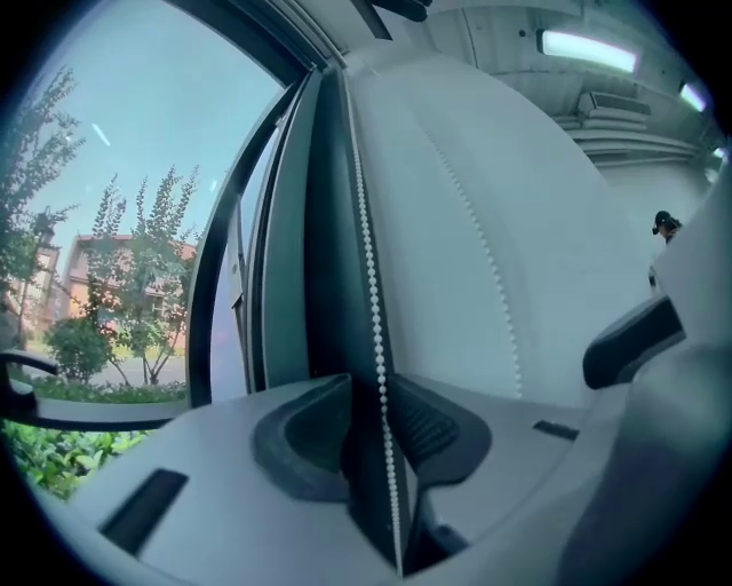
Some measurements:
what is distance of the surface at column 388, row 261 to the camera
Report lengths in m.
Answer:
The surface at column 388, row 261 sits about 0.147 m away.
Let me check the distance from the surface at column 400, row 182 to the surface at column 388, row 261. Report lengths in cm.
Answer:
Around 8.5 cm, point to point.
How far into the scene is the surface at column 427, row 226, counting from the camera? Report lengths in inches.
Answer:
It's roughly 5.2 in from the lens.
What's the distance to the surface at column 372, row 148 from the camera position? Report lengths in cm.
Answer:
Approximately 18.3 cm.
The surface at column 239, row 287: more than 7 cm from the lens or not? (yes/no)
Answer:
yes
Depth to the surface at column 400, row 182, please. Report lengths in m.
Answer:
0.155 m.
